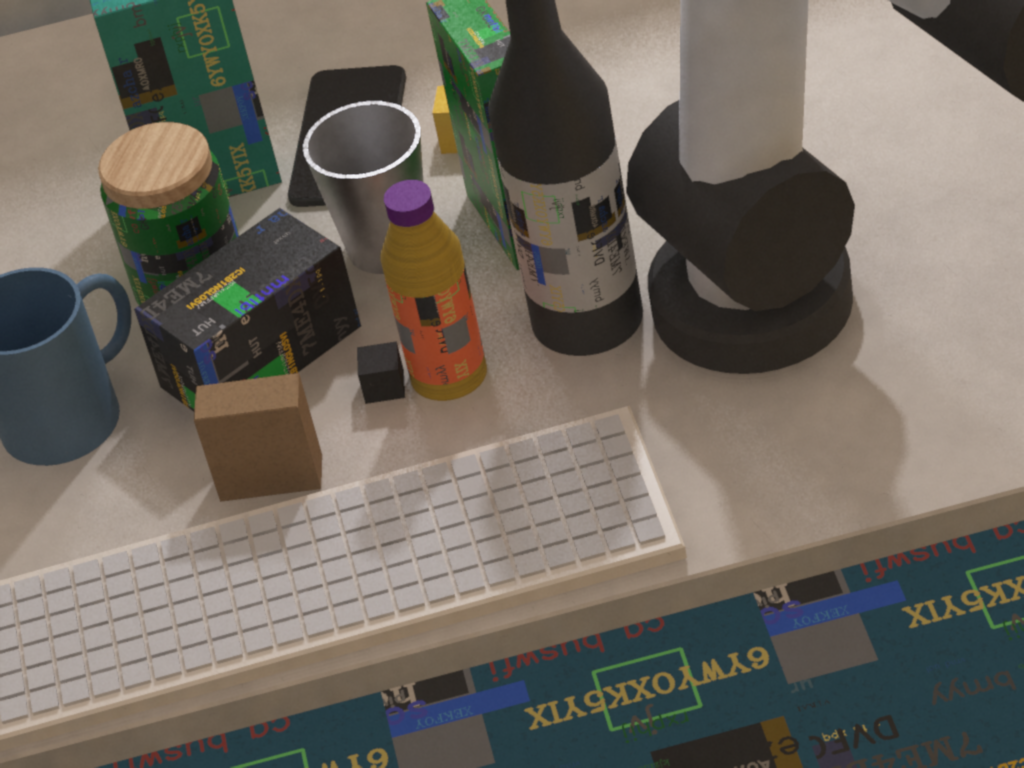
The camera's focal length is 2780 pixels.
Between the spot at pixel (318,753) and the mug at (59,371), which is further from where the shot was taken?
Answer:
the spot at pixel (318,753)
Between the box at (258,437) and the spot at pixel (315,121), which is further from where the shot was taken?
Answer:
the spot at pixel (315,121)
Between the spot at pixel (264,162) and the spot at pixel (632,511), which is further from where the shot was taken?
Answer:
the spot at pixel (264,162)
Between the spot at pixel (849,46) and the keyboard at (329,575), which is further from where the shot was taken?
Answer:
the spot at pixel (849,46)
